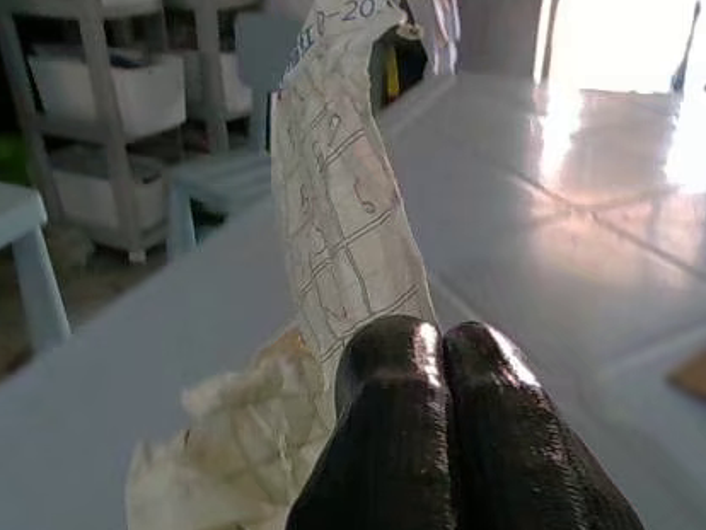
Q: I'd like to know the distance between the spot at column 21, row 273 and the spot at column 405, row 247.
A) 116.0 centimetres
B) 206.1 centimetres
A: A
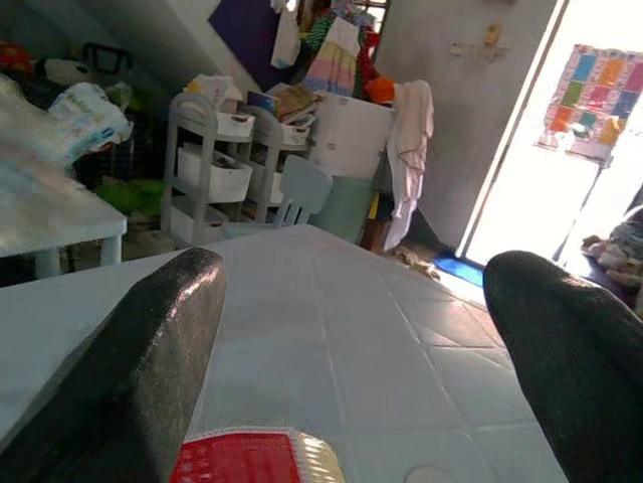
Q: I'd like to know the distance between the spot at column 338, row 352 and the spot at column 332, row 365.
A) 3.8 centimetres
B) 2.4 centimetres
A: B
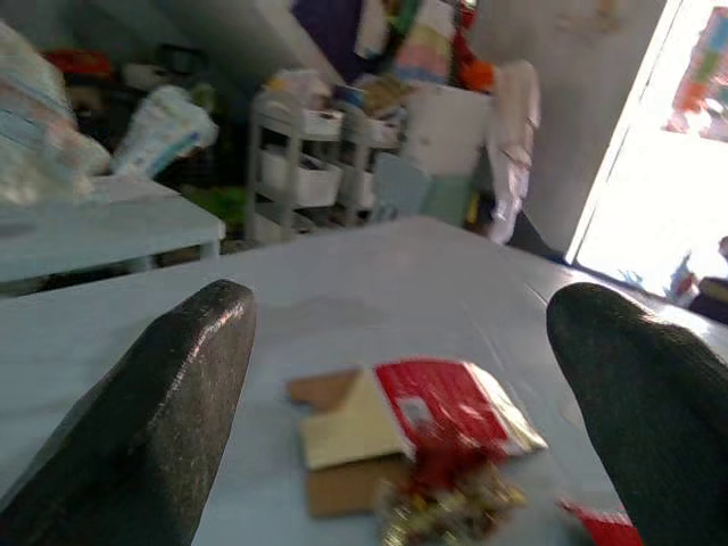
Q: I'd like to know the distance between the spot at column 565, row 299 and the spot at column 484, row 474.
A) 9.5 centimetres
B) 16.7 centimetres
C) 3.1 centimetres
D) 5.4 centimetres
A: B
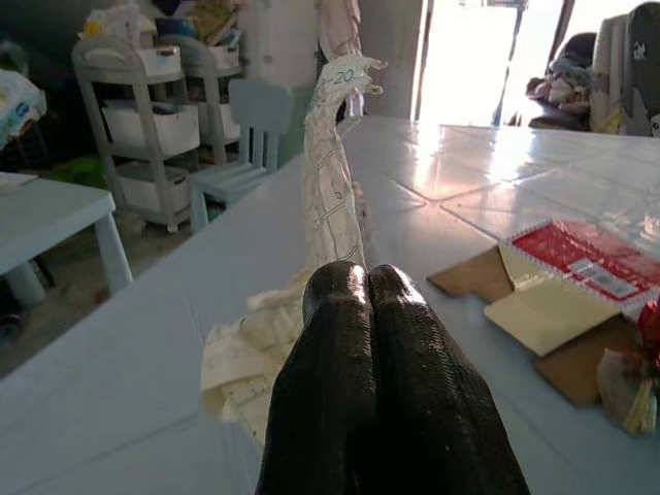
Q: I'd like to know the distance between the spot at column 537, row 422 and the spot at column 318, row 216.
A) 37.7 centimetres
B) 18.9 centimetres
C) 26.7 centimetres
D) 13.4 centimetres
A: D
